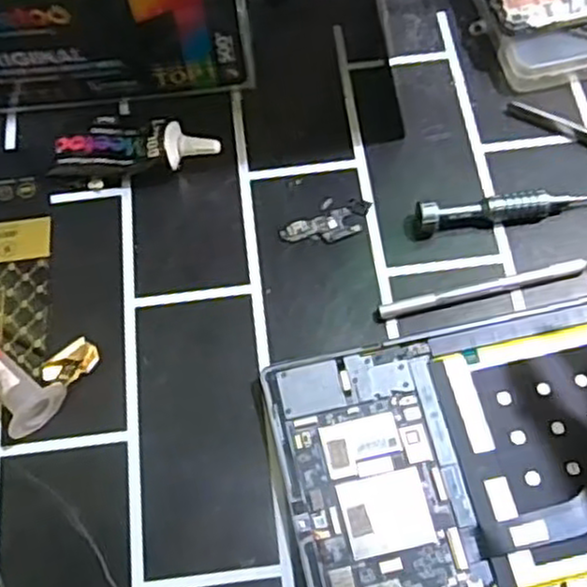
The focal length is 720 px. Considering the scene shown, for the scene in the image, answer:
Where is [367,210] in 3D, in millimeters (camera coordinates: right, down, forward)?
(43, -47, 421)

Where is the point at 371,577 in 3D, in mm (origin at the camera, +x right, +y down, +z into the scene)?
(36, 132, 326)

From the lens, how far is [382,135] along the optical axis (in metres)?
0.445

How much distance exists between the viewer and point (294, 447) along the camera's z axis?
1.155 ft

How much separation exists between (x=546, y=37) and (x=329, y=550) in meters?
0.325

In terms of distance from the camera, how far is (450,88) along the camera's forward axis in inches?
18.13

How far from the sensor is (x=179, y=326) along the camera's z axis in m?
0.393

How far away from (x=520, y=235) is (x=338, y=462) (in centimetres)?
16.9

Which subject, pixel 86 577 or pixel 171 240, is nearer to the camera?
pixel 86 577

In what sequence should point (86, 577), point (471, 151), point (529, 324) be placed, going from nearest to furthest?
point (86, 577), point (529, 324), point (471, 151)

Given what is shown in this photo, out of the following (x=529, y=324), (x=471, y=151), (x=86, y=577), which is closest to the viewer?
(x=86, y=577)

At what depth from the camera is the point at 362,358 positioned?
37.3 cm

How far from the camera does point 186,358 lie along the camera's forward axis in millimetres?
384

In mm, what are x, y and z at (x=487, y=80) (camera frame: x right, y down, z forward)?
(122, -133, 461)

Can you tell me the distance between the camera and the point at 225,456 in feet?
1.176

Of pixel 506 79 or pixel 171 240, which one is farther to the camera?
pixel 506 79

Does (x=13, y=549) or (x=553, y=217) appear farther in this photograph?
(x=553, y=217)

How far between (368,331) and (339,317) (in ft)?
0.059

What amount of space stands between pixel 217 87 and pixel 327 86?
69mm

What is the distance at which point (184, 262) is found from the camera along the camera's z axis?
41.0 cm

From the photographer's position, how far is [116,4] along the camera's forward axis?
0.401 m

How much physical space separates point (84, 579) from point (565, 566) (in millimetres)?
225

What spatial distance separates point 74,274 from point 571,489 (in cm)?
28.6
